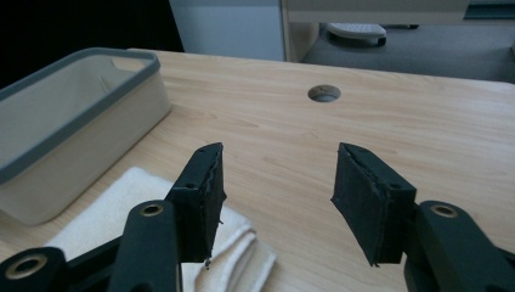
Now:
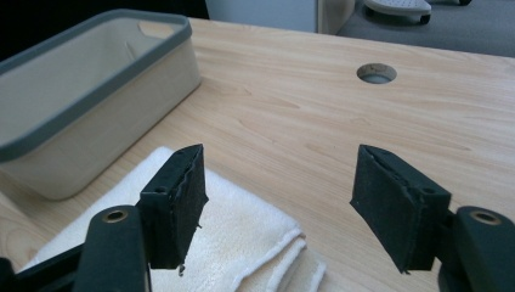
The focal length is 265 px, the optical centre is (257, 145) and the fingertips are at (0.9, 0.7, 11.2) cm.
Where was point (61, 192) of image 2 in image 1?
[39, 217]
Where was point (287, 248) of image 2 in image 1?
[239, 241]
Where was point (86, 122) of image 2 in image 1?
[64, 150]
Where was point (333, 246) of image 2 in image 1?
[285, 241]
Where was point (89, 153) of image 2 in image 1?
[67, 179]
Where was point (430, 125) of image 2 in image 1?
[366, 135]
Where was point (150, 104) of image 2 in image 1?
[123, 130]
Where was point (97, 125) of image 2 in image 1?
[74, 152]
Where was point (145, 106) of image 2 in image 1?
[119, 133]
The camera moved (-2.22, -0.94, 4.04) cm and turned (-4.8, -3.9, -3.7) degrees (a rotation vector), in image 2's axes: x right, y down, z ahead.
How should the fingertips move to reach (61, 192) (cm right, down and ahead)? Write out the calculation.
Same point in image 1: (39, 217)
Lens distortion: small
Without the rotation = (39, 217) rotated by (4.8, 3.9, 3.7) degrees = (68, 178)
Parallax in y = 178 - 192 = -14 px
Pixels from centre = 178 - 145 = 33 px
Depth = (focal length × move down - pixels from centre × move ahead) / parallax = (265 × (-0.94) - 33 × 4.04) / (-14) = (-249.1 - 133.32) / (-14) = -382.42 / (-14) = 27.3 cm
Right of the camera ≈ -20.4 cm
Down from the camera ≈ 4.9 cm
From the fingertips = (right, down, depth) - fingertips = (-20.4, 4.9, 27.3) - (0.9, 0.7, 11.2) = (-21.3, 4.2, 16.1) cm
Between the fingers? no
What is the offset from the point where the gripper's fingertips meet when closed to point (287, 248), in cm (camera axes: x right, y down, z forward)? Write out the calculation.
Same point in image 1: (239, 241)
Lens distortion: small
Without the rotation = (239, 241) rotated by (4.8, 3.9, 3.7) degrees = (252, 216)
Parallax in x = 252 - 287 = -35 px
Pixels from centre = 252 - 257 = -5 px
Depth = (focal length × move right - pixels from centre × move ahead) / parallax = (265 × (-2.22) - (-5) × 4.04) / (-35) = (-588.3 - (-20.2)) / (-35) = -568.1 / (-35) = 16.2 cm
Right of the camera = (x - centre x) × depth / focal length = (287 - 257) × 16.2 / 265 = 1.8 cm
Down from the camera = (y - centre y) × depth / focal length = (248 - 145) × 16.2 / 265 = 6.3 cm
From the fingertips = (right, down, depth) - fingertips = (1.8, 6.3, 16.2) - (0.9, 0.7, 11.2) = (0.9, 5.6, 5.0) cm
Between the fingers? no
